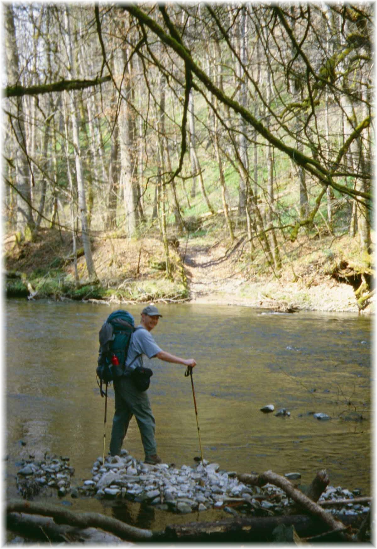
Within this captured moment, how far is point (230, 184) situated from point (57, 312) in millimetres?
20319

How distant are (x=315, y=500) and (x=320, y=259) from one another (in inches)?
652

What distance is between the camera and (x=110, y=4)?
15.7 feet

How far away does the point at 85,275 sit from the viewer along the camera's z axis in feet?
79.6

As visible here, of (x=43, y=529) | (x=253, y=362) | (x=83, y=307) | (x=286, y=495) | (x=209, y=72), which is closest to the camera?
(x=43, y=529)

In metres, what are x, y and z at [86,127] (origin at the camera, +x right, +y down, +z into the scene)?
(-6.68, -9.62, 36.31)

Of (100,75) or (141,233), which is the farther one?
(141,233)

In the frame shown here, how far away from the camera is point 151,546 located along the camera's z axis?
4039 mm

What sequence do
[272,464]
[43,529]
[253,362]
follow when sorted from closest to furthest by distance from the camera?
1. [43,529]
2. [272,464]
3. [253,362]

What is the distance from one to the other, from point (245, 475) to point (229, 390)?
4374mm

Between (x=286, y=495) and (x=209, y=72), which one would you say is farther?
(x=209, y=72)

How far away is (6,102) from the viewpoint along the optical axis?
19.6ft

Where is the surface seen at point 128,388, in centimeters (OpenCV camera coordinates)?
(-70, 132, 642)

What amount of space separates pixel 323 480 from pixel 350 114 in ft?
46.2

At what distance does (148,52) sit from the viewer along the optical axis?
4105mm

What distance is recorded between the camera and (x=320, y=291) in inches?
803

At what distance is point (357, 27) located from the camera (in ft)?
24.8

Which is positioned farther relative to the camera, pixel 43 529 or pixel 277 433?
pixel 277 433

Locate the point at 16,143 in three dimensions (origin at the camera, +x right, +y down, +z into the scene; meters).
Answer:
(-7.77, -5.91, 25.00)

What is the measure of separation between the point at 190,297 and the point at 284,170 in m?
6.54

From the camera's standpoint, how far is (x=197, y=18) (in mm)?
3979

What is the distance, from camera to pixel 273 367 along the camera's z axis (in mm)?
11812

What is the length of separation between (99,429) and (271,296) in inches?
557
